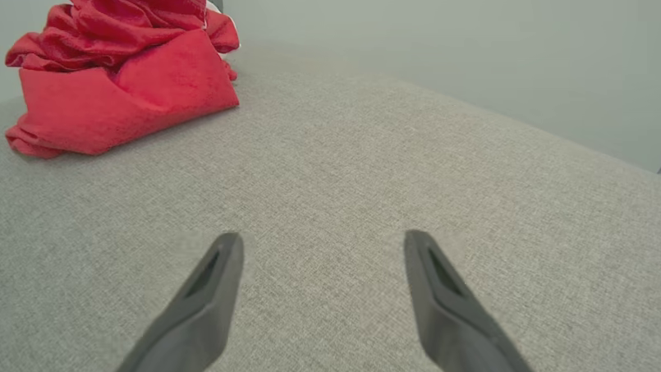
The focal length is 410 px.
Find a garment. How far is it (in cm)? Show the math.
Pixel: (127, 71)
Edge pixels: (8, 52), (238, 44)
Size in pixels = sqrt((238 - 8)**2 + (52 - 44)**2) = 230 px
Actual size ~ 19.5 cm
Distance from the camera = focal length * actual size / size in pixels = 410 * 19.5 / 230 = 34.8 cm
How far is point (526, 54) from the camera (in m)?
0.625
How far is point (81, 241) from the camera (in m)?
0.251
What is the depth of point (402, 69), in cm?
77.5
